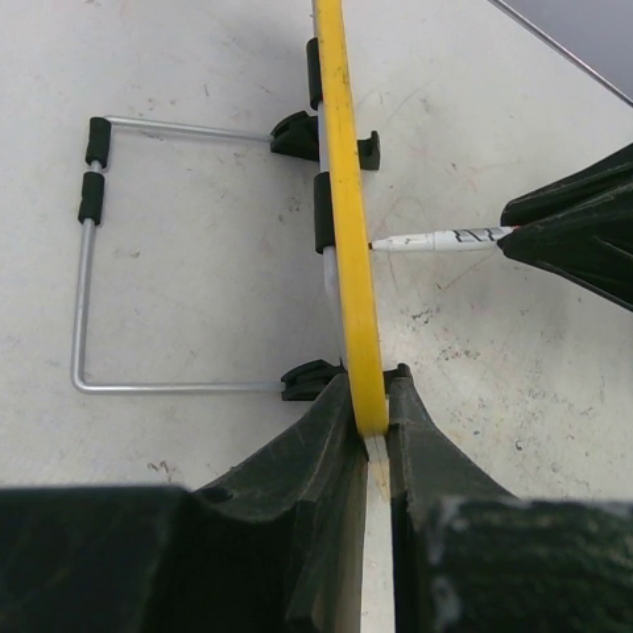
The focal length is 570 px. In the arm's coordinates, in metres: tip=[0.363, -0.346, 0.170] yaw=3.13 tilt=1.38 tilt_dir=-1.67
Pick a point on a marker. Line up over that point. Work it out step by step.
Marker: at (462, 238)
Where the gripper would land: (242, 489)
Offset right in the picture ≈ 0.063 m
Offset up in the picture ≈ 0.101 m
Picture right, in the arm's axes = (cos(yaw), sin(yaw)) = (cos(3.13), sin(3.13)) = (-1.000, 0.012)
Picture up, in the arm's axes = (-sin(yaw), cos(yaw)) = (-0.012, -1.000)
Move = offset right × picture right + offset up × picture up = 0.063 × (-1.000, 0.012) + 0.101 × (-0.012, -1.000) = (-0.064, -0.100) m
Goal = tip + move = (0.363, -0.346) + (-0.064, -0.100) = (0.299, -0.446) m
Length of the move = √((-0.064)² + (-0.100)²) = 0.119 m
Lined up to begin with (within 0.02 m)? 0.119 ≥ 0.02, so no
